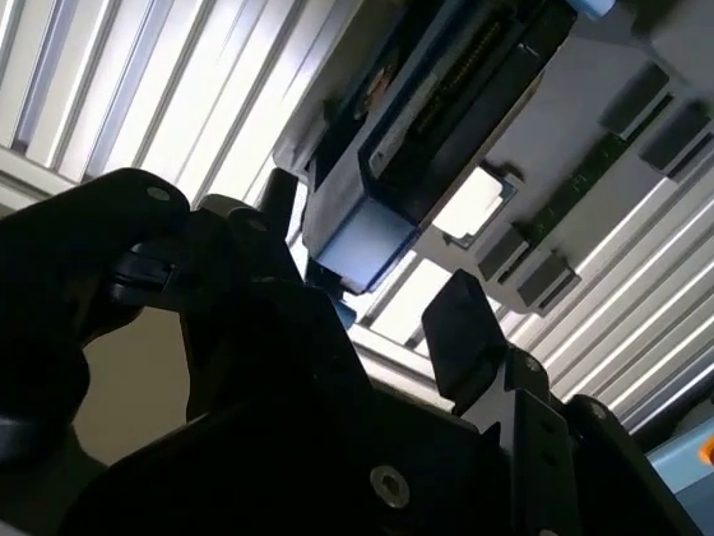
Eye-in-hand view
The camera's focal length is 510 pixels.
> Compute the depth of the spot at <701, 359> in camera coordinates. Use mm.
Approximately 392 millimetres
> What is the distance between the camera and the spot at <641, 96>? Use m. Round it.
Approximately 0.27 metres
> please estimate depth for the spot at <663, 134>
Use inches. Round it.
Approximately 11 inches
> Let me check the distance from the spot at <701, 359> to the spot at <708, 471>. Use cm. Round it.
Approximately 9 centimetres
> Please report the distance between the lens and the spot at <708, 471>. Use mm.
Approximately 395 millimetres
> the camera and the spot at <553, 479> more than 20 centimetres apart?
No
